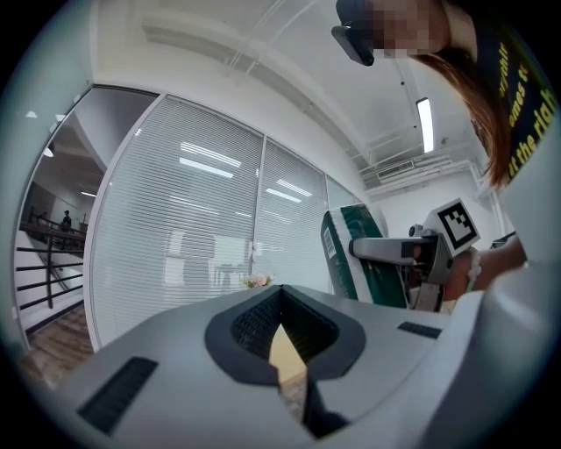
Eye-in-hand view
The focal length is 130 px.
The camera sees pixel (x=249, y=229) at a depth of 98.8 centimetres.
Between pixel (x=330, y=153) and pixel (x=276, y=150), the one more in the foreground is pixel (x=276, y=150).
Of pixel (x=270, y=218) and pixel (x=344, y=180), the lower depth value goes to pixel (x=270, y=218).
From the lens, pixel (x=250, y=122) is about 119.1 centimetres away.
Along the camera's viewing axis, pixel (x=241, y=213) is 97.2 centimetres out.
The segment joining pixel (x=330, y=153) and pixel (x=241, y=213) has a length of 215.7 centimetres.
